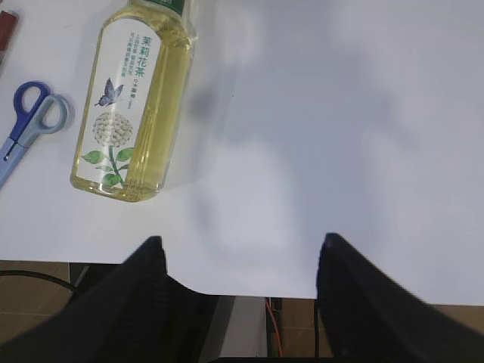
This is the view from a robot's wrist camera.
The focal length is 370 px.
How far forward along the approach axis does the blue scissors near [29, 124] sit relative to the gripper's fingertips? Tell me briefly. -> 219 millimetres from the fingertips.
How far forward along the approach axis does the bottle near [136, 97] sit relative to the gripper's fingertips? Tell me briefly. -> 162 millimetres from the fingertips.
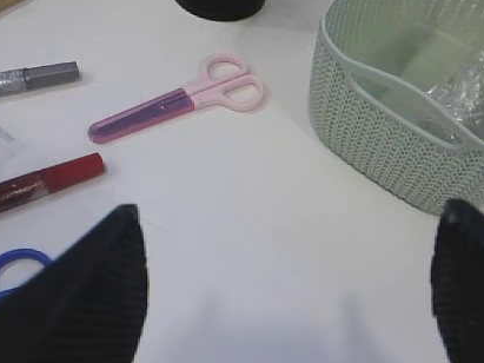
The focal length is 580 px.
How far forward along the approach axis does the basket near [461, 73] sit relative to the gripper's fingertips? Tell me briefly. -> 276 millimetres from the fingertips.
